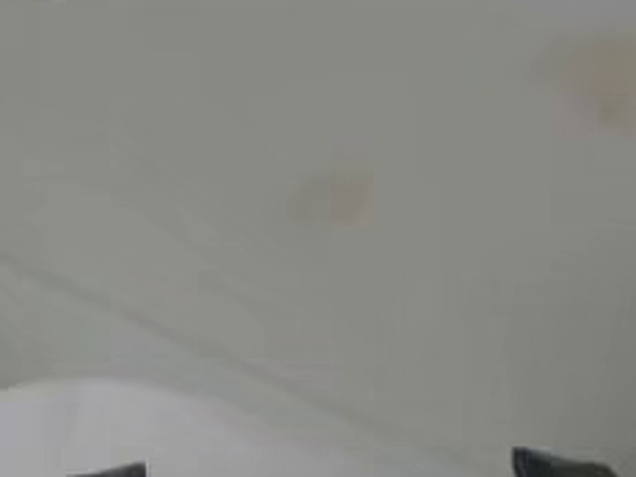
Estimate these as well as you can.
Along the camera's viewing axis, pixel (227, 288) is 68.8 centimeters out.
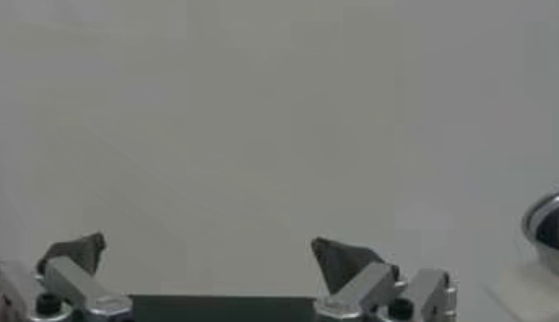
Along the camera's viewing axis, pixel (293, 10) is 67.9 centimeters out.
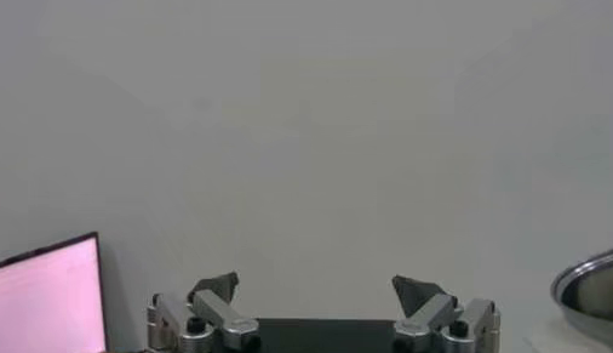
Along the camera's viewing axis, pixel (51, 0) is 79.5 centimeters out.
